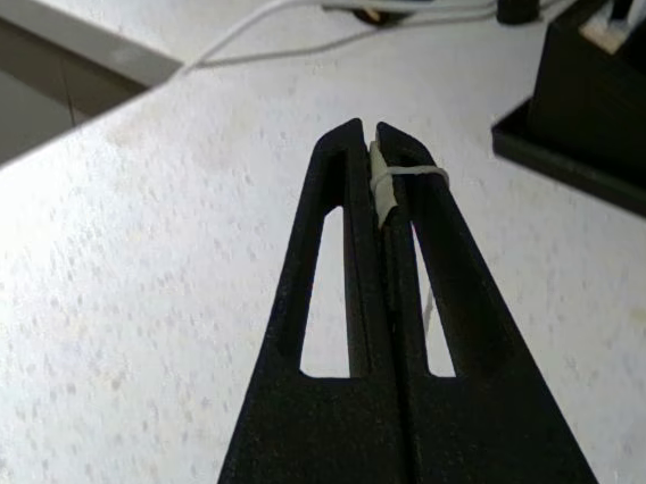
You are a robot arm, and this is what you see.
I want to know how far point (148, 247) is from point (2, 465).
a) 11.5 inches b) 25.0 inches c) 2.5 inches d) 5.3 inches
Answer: d) 5.3 inches
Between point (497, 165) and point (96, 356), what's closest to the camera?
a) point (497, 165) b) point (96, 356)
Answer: b) point (96, 356)
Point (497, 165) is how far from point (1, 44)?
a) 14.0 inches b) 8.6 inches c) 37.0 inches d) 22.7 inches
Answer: d) 22.7 inches
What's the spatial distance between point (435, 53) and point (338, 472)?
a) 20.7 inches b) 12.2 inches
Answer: a) 20.7 inches
